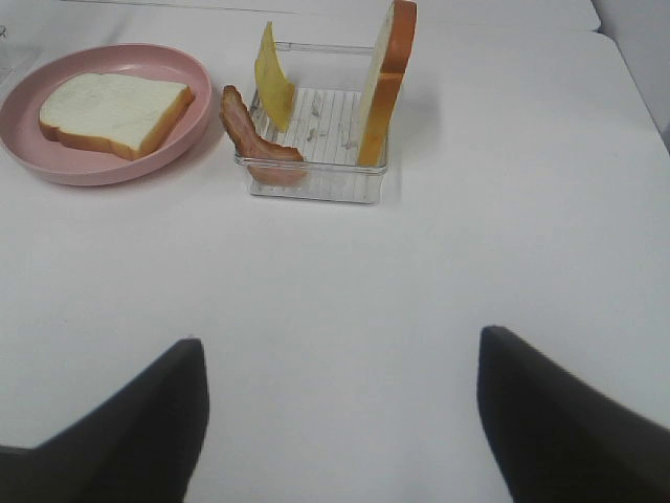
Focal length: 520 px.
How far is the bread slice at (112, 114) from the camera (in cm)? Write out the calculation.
Physical span ≈ 12.7 cm
Edges: (42, 104), (174, 124)
Span in pixels = √((174 − 42)² + (124 − 104)²) = 134 px
Depth = focal length × physical span / span in pixels = 520 × 12.7 / 134 = 49.3 cm
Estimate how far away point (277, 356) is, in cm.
37.6
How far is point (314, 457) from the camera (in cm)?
33.2
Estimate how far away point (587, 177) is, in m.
0.492
